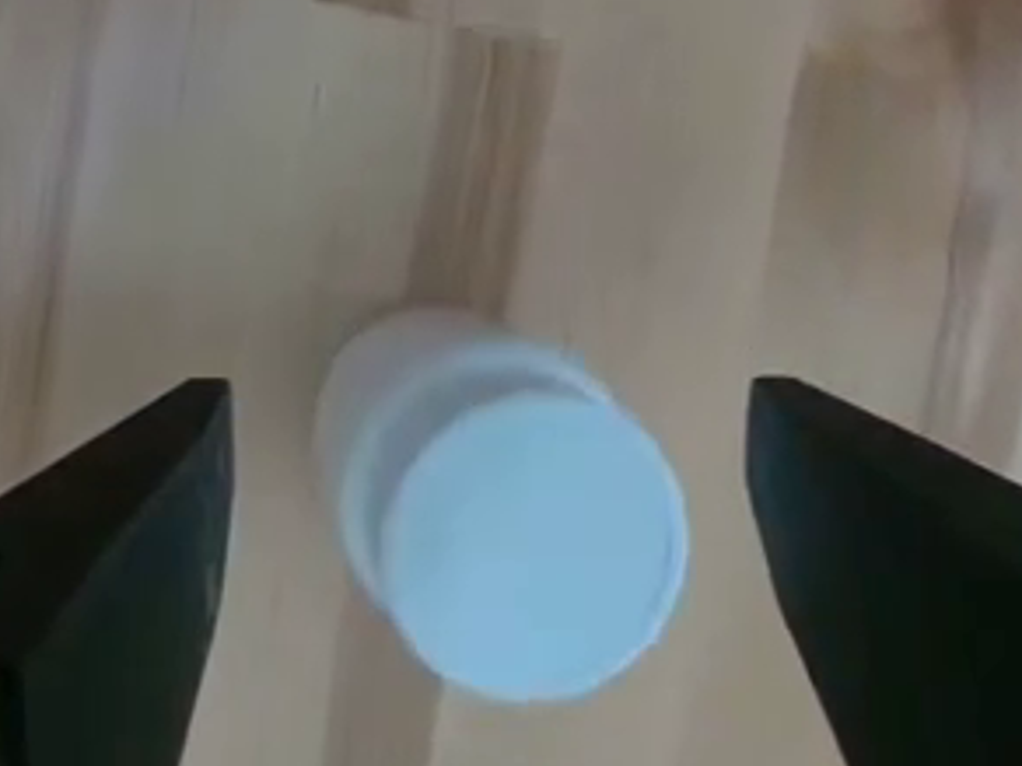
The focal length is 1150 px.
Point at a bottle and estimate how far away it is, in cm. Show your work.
Position in the image: (502, 512)
Endpoints: (367, 601), (618, 400)
Size in the image = sqrt((618 - 367)^2 + (601 - 400)^2) = 322 px
Real size ≈ 3.5 cm
Depth = focal length * real size / size in the image = 1150 * 3.5 / 322 = 12.5 cm
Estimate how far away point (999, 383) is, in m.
0.212
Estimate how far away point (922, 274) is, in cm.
20.9
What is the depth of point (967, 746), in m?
0.075
